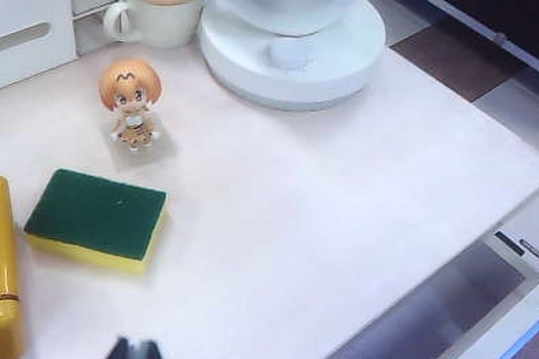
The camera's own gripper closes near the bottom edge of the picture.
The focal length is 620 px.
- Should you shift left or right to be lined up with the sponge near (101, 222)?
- Going by the photo, left.
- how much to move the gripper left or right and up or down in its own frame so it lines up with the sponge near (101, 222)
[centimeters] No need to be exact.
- The gripper should go 7 cm left and 26 cm down.
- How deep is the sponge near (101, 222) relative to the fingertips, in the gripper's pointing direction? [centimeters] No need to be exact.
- 34 cm from the fingertips.
